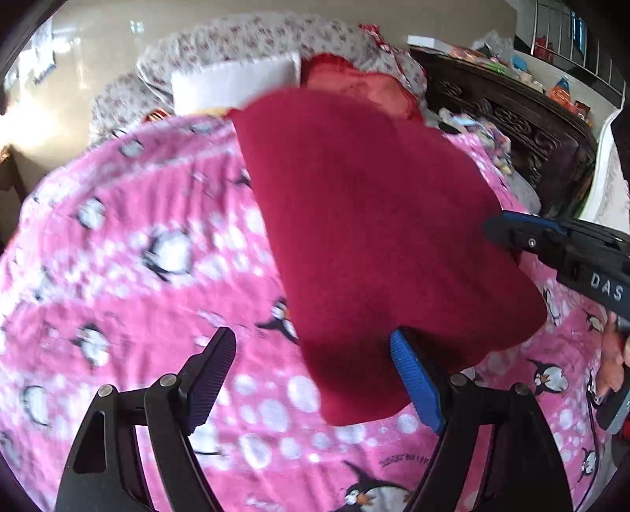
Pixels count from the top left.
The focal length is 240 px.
[INFO] closer: the pink fleece blanket at pixel (118, 244) or the dark red garment at pixel (374, 236): The dark red garment
[INFO] true distance pixel (217, 201) to the dark red garment at pixel (374, 236): 5.9 inches
[INFO] distance between pixel (352, 317) and the pink fleece blanket at pixel (118, 244): 8.5 inches
[INFO] farther from viewpoint pixel (318, 69) vs pixel (217, 201): Pixel (318, 69)
[INFO] depth to pixel (352, 317): 4.7 inches
